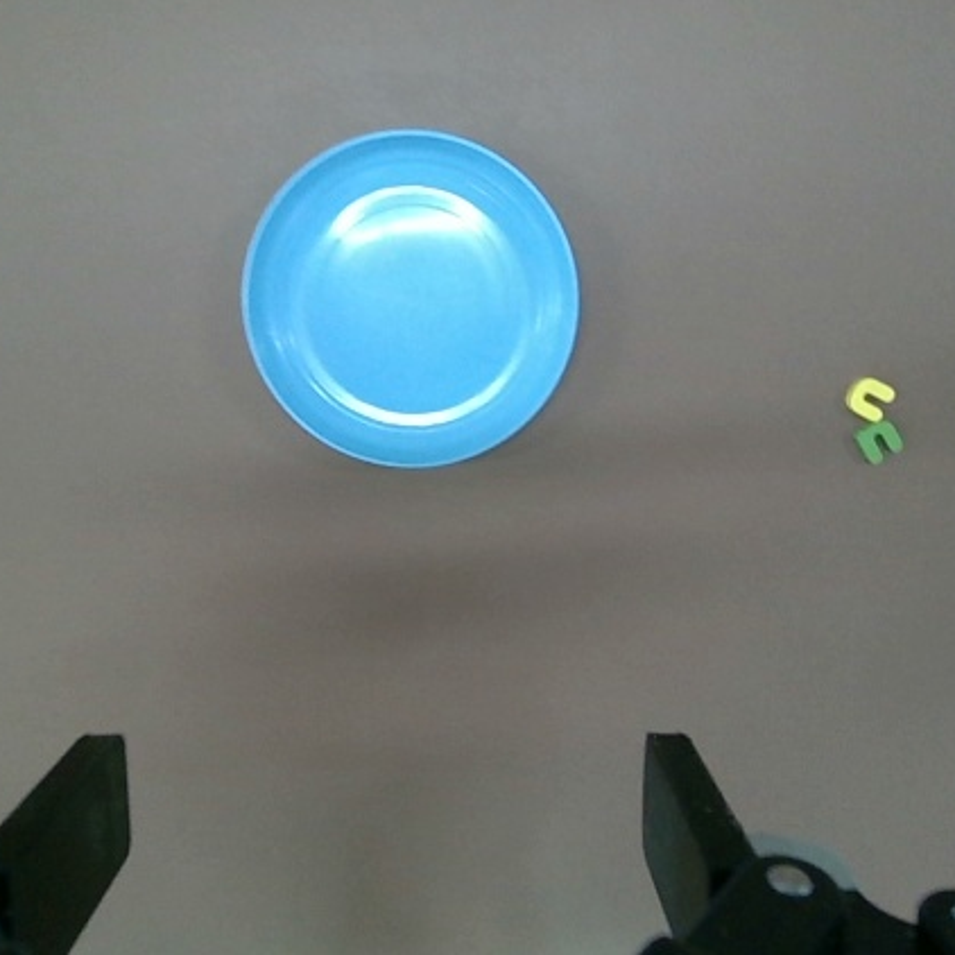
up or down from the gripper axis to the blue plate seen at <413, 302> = up
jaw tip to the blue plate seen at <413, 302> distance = 15.5 in
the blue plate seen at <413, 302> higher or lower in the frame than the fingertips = higher
